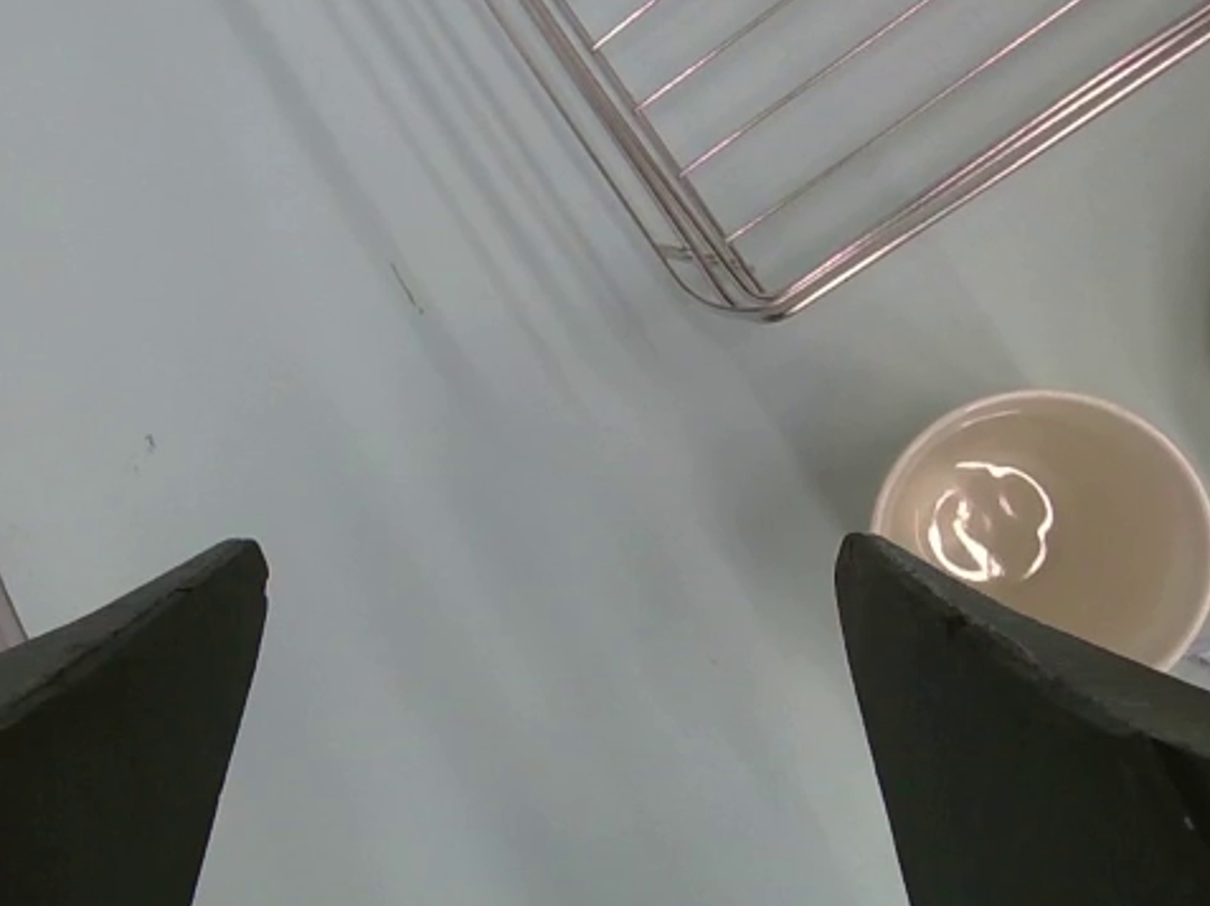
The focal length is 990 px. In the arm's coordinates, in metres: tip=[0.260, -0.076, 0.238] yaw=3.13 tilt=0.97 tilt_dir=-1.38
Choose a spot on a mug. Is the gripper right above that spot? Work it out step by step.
Mug: pixel (1046, 524)
Spot straight below the gripper: (725, 528)
Offset right in the image ≈ 0.106 m
Offset up in the image ≈ 0.001 m
Image right, in the arm's axes = (cos(yaw), sin(yaw)) = (cos(3.13), sin(3.13)) = (-1.000, 0.012)
Image up, in the arm's axes = (-sin(yaw), cos(yaw)) = (-0.012, -1.000)
Move = offset right · image right + offset up · image up = 0.106 · (-1.000, 0.012) + 0.001 · (-0.012, -1.000) = (-0.106, 0.000) m
New position = tip + move = (0.260, -0.076) + (-0.106, 0.000) = (0.154, -0.076) m
Distance to move = √((-0.106)² + 0.000²) = 0.106 m
Lined up (within 0.02 m)? 0.106 ≥ 0.02, so no
